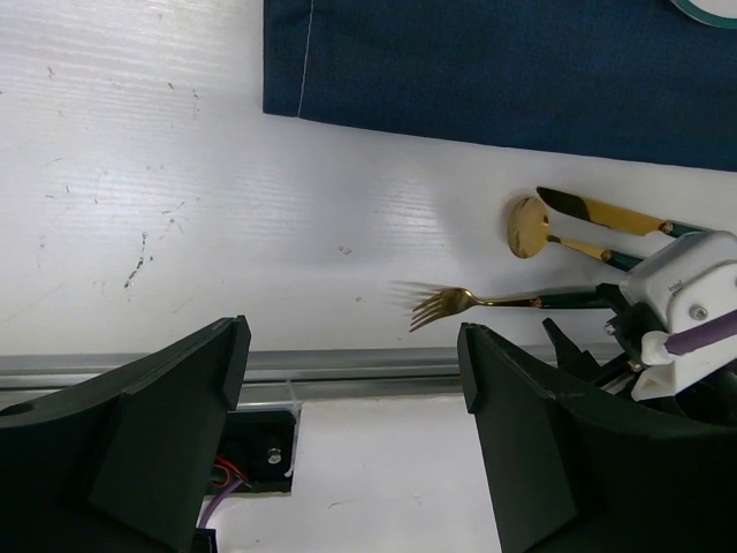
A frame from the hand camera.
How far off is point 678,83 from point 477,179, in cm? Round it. 13 centimeters
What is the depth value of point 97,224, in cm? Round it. 25 centimeters
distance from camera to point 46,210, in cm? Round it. 24 centimeters
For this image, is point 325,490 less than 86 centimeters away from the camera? yes
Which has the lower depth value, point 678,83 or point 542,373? point 542,373
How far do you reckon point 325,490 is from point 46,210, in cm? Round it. 32 centimeters
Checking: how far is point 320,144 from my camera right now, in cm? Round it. 25 centimeters
